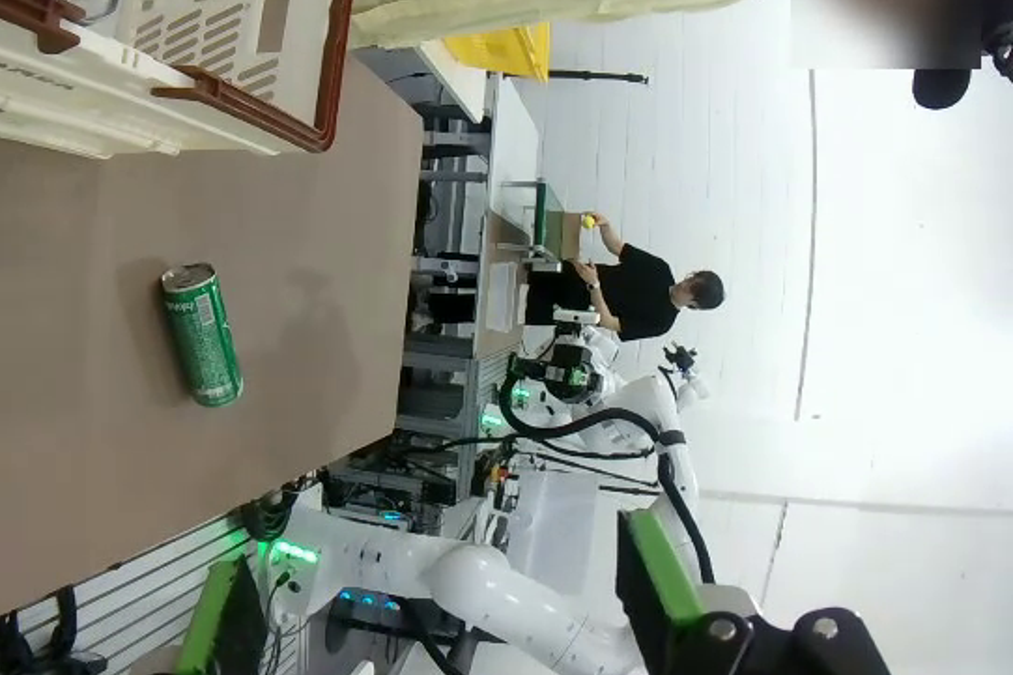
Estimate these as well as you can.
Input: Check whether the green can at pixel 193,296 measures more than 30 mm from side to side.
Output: Yep
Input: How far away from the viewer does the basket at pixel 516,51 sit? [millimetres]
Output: Approx. 1302 mm
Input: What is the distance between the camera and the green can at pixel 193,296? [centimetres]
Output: Approx. 56.8 cm
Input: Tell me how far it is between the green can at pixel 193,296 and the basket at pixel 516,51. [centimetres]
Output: Approx. 100.6 cm
